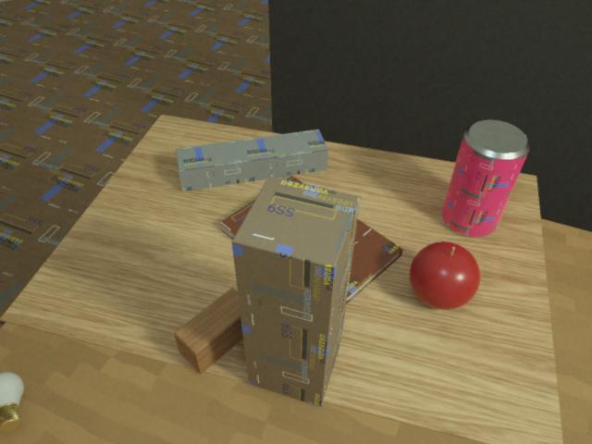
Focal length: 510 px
Query: I'd like the distance from the camera to the box located at <294, 285>.
Result: Its depth is about 0.341 m.
Query: So how far away from us is the can located at <484, 177> in this picture?
Result: Approximately 0.532 m.
Query: How far does the bulb located at <10, 400> lie from the point of view of this shot?
Result: Looks like 0.434 m.
Query: Point <11, 198> vs point <474, 259>, which is nearer the lens?
Result: Point <474, 259>, I think.
Query: What's the depth to the block located at <211, 332>?
Result: Estimated at 0.461 m.
Query: Check if point <303, 316> is closer to camera than point <487, 167>. Reply YES or NO.
Result: YES
Query: What is the true 3D distance from the can located at <484, 177> to the box located at <294, 285>?
Result: Around 0.287 m.
Query: Point <288, 310> is how far from the camera?
Result: Maybe 0.364 m.
